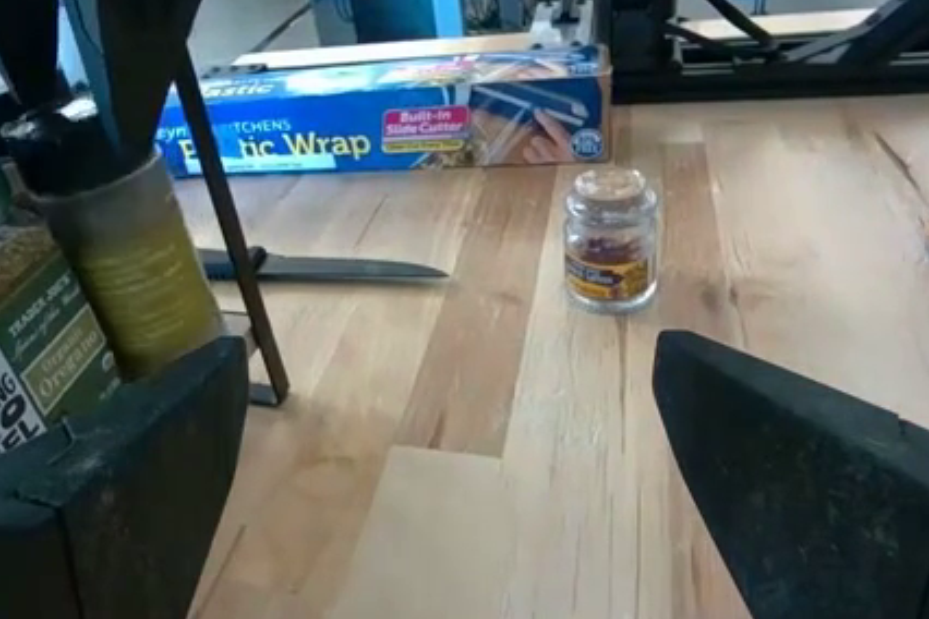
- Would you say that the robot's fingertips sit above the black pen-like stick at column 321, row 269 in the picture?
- no
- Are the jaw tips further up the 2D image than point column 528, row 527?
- yes
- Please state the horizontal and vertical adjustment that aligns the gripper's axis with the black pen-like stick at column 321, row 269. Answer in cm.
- left 4.3 centimeters; down 9.3 centimeters
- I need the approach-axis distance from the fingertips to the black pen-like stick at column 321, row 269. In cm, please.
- about 26.7 centimeters
